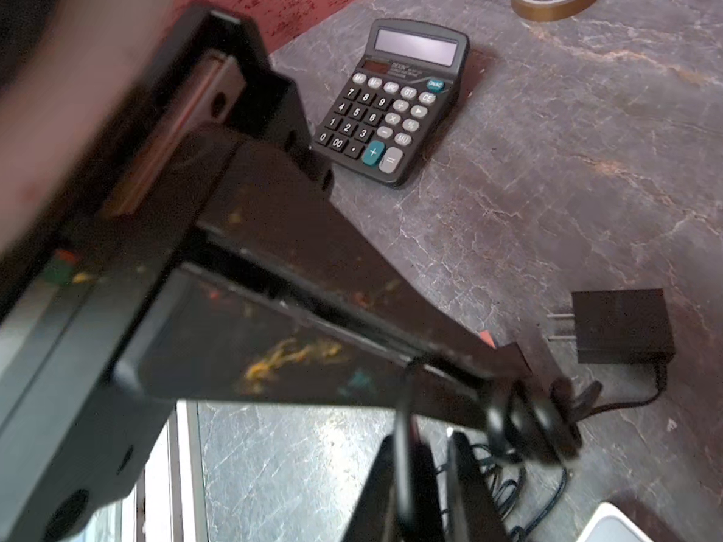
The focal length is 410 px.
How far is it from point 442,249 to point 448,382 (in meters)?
0.236

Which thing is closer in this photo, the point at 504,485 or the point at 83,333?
the point at 83,333

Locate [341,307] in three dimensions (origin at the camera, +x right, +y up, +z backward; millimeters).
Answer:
(-3, -6, -82)

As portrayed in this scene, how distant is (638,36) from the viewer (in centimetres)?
30.7

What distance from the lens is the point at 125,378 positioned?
0.075 metres

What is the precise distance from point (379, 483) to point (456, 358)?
0.085ft

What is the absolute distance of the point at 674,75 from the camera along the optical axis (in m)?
0.279

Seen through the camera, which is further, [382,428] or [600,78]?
[600,78]

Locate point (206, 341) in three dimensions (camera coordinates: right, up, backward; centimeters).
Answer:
(-2.6, -1.1, -7.6)

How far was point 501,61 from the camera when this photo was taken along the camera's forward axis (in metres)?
0.362

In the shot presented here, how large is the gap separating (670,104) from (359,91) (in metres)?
0.270

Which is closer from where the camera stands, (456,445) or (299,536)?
(456,445)

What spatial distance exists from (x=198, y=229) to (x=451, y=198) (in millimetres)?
272

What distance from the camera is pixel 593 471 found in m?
0.220

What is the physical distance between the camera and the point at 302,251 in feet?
0.269

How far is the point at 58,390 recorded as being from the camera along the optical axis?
0.073m

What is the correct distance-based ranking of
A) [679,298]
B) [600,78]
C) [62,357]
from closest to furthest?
1. [62,357]
2. [679,298]
3. [600,78]

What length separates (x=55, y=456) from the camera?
0.232 ft

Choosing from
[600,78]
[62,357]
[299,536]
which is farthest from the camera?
[600,78]

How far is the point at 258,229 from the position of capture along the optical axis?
81 millimetres

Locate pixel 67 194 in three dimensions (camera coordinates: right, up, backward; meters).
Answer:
(-0.052, 0.013, -0.081)

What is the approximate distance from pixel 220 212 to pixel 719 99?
35.6cm
